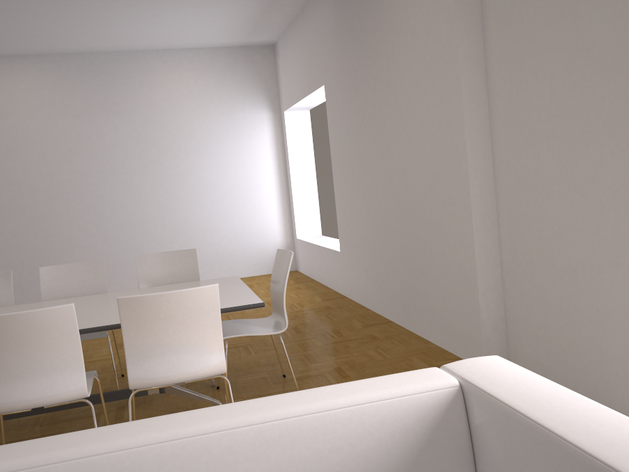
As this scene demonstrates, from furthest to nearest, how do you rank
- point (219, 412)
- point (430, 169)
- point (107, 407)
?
point (430, 169) → point (107, 407) → point (219, 412)

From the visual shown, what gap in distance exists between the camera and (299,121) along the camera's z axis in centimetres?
935

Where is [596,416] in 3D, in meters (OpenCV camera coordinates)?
(0.56, 0.36, 1.23)

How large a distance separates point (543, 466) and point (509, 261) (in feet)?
9.56

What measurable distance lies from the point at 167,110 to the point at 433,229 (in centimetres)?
568

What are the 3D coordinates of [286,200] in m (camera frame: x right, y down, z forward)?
(-0.44, -0.55, 9.61)

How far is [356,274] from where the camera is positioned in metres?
6.70

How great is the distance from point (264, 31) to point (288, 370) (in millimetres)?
5517

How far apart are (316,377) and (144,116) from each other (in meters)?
5.95

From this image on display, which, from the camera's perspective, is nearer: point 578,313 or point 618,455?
point 618,455

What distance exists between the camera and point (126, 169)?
8998 mm

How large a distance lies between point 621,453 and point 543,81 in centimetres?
277

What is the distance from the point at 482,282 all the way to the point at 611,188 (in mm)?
1260

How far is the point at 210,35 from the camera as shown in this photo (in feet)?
27.7

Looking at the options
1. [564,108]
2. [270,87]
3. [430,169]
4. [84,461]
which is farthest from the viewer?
[270,87]

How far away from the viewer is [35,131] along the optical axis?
8.66 metres

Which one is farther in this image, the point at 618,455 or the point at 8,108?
the point at 8,108

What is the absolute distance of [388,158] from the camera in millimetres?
5359

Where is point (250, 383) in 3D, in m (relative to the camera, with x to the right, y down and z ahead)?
(-0.45, 1.04, 4.38)

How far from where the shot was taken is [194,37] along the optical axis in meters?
8.51

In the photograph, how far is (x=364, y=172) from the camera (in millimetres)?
6030

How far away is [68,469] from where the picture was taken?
1313 millimetres
